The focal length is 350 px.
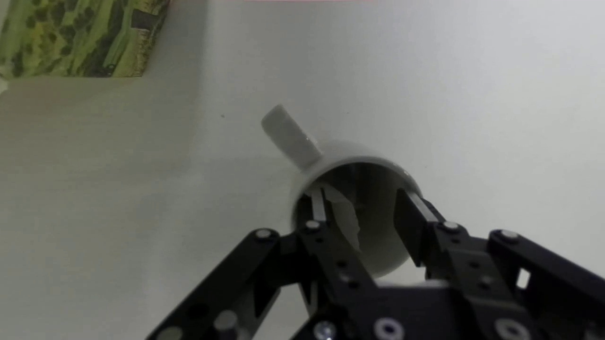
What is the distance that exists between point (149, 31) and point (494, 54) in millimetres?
241

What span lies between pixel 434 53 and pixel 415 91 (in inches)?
1.17

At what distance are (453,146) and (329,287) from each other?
220mm

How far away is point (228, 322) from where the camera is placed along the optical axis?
8.5 cm

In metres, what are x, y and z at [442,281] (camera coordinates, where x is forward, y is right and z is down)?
(0.112, 0.044, 0.035)

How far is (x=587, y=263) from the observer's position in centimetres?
31.5

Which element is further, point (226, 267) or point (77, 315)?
point (77, 315)

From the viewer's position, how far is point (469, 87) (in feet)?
0.86

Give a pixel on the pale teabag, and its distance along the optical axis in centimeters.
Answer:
[349, 221], 19.2 centimeters

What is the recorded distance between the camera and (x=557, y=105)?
0.27 meters

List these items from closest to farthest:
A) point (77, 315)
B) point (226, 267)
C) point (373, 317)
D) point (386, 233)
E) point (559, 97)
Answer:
point (373, 317), point (226, 267), point (386, 233), point (559, 97), point (77, 315)

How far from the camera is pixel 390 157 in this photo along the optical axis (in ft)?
0.90

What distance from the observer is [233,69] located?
24.9 cm

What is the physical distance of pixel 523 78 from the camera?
0.26m

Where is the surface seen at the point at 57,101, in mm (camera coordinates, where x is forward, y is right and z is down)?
(249, -177, -51)

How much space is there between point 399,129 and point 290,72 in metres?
0.09

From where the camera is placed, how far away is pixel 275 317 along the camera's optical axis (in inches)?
12.40

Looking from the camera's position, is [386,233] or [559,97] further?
[559,97]
